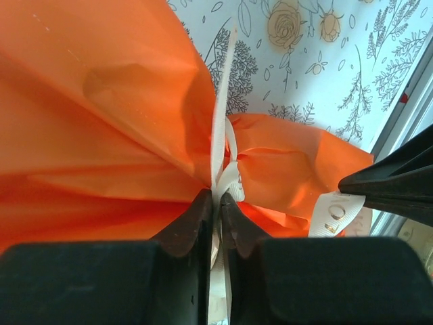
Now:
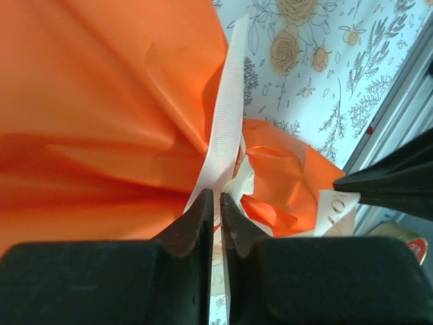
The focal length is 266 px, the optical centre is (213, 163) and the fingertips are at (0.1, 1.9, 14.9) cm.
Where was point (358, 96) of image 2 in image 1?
[384, 62]
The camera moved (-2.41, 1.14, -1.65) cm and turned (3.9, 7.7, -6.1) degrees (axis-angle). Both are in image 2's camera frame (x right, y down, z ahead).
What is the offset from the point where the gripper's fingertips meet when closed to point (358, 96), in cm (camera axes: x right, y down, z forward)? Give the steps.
In image 1: (384, 62)
Lens distortion: small
With the camera's turn undone = (384, 62) rotated by (-3.9, -7.7, 6.1) degrees = (342, 104)
Parallax in x = 342 − 358 = -16 px
Pixels from centre = 342 − 213 = 129 px
Depth = (focal length × move right − pixels from centre × move ahead) ÷ parallax = (266 × (-2.41) − 129 × (-1.65)) ÷ (-16) = (-641.06 − (-212.85)) ÷ (-16) = -428.21 ÷ (-16) = 26.8 cm
Right of the camera ≈ 14.8 cm
Down from the camera ≈ -6.8 cm
Offset = (right, down, depth) − fingertips = (14.8, -6.8, 26.8) − (0.1, 1.9, 14.9) = (14.7, -8.7, 11.9) cm
Between the fingers? no
